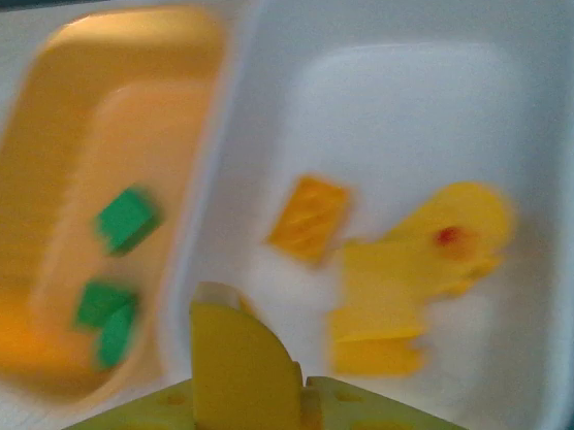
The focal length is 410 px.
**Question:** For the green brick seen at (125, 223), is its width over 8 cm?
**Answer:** nope

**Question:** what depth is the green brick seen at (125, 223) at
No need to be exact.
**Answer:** From the lens, the green brick seen at (125, 223) is about 27 cm away.

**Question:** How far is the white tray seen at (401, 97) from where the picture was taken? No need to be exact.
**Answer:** The depth of the white tray seen at (401, 97) is 24 cm.

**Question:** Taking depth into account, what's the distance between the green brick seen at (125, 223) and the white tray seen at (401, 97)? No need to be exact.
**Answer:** The 3D distance between the green brick seen at (125, 223) and the white tray seen at (401, 97) comes to 19 cm.

